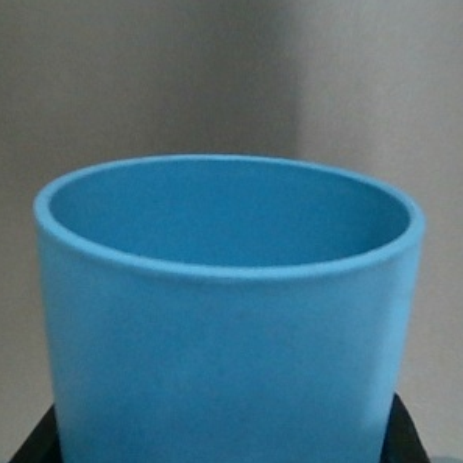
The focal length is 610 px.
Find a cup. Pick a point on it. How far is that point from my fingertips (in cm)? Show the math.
Where the fingertips would meet: pixel (229, 418), depth ~ 16.4 cm
Cup: pixel (228, 293), depth ~ 9.3 cm
Forward = object depth - fingertip depth = 9.3 - 16.4 = -7.1 cm
Right of the fingertips ~ 0.5 cm
Down from the fingertips ~ -4.5 cm
Distance = sqrt(forward**2 + right**2 + down**2) = sqrt((-7.1)**2 + 0.5**2 + (-4.5)**2) = 8.4 cm
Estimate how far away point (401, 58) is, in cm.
23.6
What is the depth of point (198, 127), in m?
0.226
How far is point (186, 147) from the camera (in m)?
0.225
